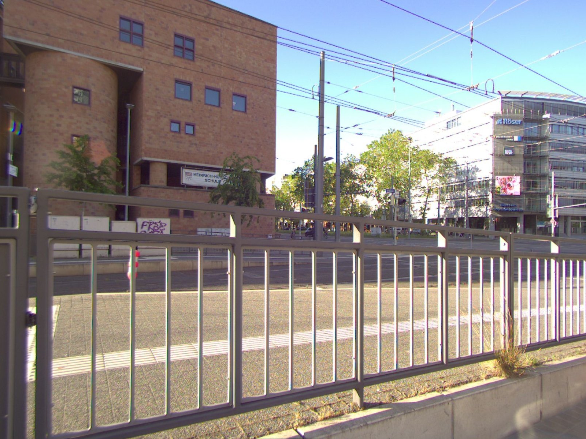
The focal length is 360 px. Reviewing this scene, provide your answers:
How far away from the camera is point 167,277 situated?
30.1 ft

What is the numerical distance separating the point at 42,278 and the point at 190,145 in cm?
2260

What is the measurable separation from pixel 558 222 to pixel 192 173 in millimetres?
70525

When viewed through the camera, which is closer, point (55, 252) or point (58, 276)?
point (58, 276)

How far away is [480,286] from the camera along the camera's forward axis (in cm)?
742

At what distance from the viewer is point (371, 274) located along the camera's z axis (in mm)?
10410

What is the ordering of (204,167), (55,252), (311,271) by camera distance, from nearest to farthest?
(311,271)
(55,252)
(204,167)

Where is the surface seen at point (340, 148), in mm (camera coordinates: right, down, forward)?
(3968, -5782, 30754)

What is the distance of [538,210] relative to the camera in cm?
6762

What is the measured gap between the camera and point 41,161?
80.9 feet

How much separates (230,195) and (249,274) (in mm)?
16693

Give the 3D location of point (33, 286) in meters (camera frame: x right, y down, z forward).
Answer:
(-5.53, 1.38, 7.62)

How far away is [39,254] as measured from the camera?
11.4 m

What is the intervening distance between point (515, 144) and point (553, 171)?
8.78 m

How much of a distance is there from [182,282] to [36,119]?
77.9 ft

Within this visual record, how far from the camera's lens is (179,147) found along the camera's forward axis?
1159 inches

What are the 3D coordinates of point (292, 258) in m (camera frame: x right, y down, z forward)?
(-0.01, 1.44, 14.03)

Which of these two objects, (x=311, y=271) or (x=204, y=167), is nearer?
(x=311, y=271)

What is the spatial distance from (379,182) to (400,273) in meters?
63.2

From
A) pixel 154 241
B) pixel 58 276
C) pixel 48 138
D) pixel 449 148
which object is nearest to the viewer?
pixel 58 276

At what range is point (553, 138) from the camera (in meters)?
67.0

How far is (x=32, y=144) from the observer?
2472 cm

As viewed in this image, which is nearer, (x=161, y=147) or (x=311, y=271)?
(x=311, y=271)
